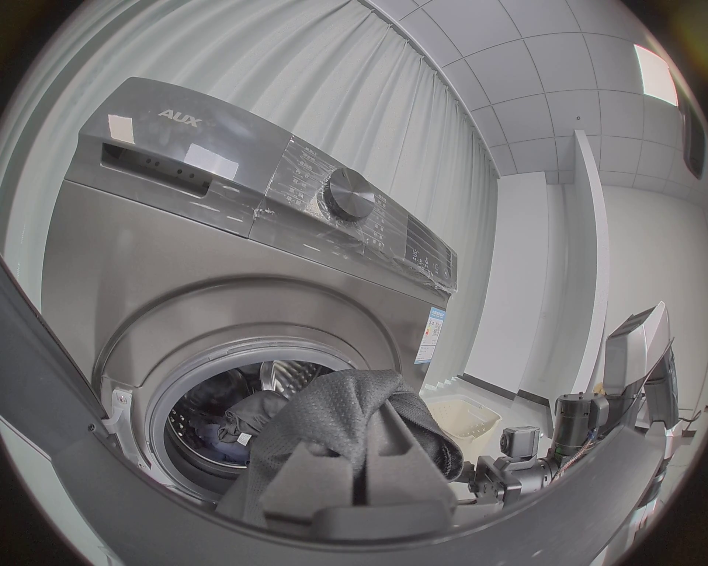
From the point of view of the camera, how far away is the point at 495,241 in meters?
2.16

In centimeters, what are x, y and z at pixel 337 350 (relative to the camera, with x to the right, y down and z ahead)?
(-2.1, 8.8, 23.9)

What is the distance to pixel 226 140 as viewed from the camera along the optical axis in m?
0.13

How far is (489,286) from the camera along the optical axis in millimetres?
2113

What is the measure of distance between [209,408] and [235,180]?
0.58 metres

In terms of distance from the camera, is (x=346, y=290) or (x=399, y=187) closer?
(x=346, y=290)

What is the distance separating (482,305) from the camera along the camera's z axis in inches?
82.98

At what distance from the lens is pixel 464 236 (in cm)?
156.7

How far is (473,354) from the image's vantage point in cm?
206.3

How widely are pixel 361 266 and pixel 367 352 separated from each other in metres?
0.13

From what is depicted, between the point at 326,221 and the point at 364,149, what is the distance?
907 millimetres

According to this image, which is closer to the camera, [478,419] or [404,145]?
[478,419]

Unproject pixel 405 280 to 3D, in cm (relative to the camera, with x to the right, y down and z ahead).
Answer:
(7.7, -0.2, 28.0)

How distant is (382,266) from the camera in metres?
0.25

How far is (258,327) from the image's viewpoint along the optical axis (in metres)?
0.18

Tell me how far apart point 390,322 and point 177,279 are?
260mm

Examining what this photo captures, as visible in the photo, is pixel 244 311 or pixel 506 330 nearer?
pixel 244 311

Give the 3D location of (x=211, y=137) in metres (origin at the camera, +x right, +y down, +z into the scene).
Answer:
(-0.124, -0.126, 0.117)

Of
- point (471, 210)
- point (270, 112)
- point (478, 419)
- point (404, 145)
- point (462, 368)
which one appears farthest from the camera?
point (462, 368)

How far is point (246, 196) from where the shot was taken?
0.14 metres

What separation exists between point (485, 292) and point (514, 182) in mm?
1698

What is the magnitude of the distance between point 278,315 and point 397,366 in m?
0.22

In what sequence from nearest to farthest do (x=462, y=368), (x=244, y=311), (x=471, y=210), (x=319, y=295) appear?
(x=244, y=311) < (x=319, y=295) < (x=471, y=210) < (x=462, y=368)
